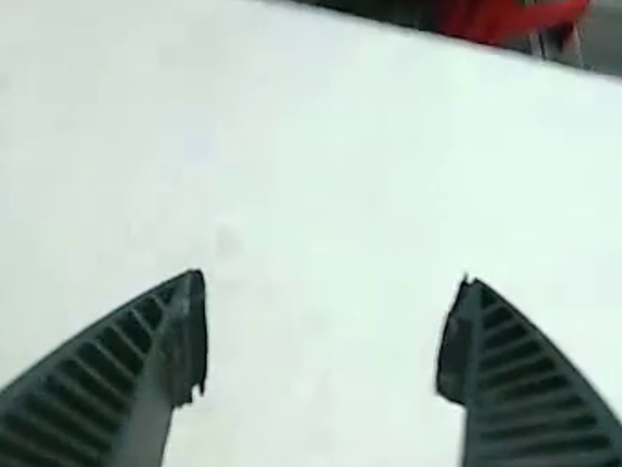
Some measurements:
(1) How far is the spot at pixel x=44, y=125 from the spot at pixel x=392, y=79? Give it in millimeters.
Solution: 180 mm.
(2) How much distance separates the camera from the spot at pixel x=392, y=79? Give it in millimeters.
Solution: 433 mm.
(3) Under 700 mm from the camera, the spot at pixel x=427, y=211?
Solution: Yes.
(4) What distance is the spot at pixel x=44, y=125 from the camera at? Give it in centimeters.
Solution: 36.5 cm.
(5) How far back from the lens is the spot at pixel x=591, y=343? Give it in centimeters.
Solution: 38.0 cm.
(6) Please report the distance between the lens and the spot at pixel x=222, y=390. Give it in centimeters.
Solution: 32.4 cm.
